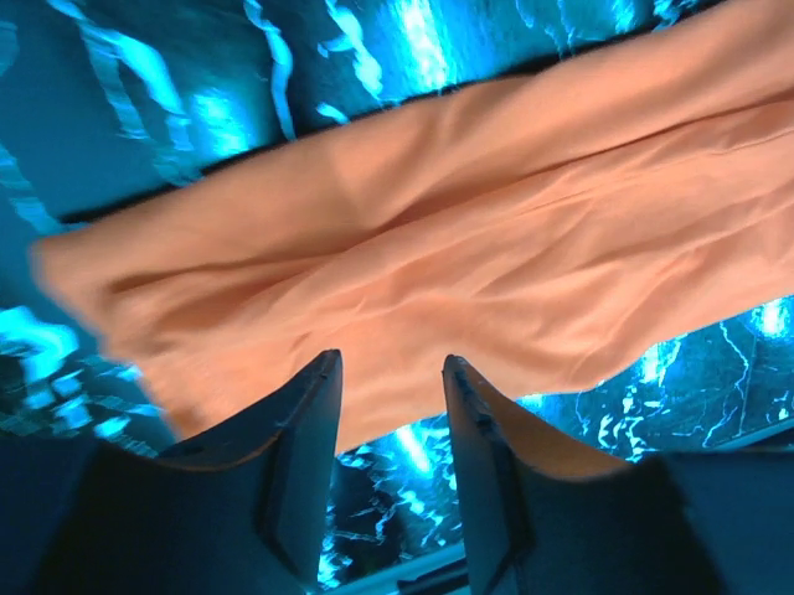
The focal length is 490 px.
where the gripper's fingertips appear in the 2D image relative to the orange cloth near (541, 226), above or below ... below
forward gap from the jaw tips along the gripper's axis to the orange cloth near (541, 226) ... 8.0 cm
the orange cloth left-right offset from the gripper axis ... right: 6.3 cm
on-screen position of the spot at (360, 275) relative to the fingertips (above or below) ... above
